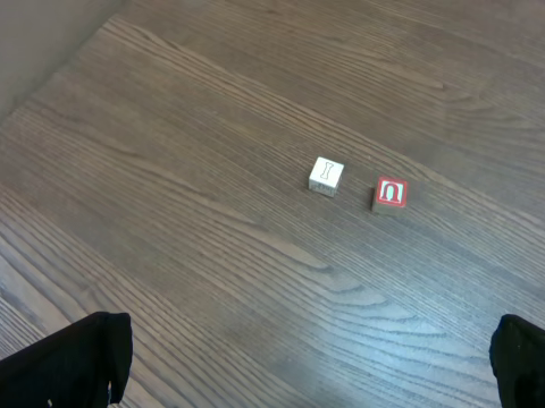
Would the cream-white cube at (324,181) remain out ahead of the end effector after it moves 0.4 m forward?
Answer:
no
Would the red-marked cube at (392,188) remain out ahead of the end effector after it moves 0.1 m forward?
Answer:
yes
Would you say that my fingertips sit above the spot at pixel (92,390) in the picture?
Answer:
Yes.
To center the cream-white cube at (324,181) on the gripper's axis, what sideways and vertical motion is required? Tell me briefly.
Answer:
Move 0.027 m right and 0.080 m down.
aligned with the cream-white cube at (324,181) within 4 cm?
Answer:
no
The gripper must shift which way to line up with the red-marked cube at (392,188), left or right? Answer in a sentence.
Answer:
Relative to the gripper, the red-marked cube at (392,188) is on the right.
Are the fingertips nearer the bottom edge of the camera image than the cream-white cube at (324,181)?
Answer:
Yes.
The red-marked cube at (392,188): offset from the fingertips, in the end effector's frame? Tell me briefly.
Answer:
Shift 0.099 m right, 0.084 m down and 0.286 m forward.
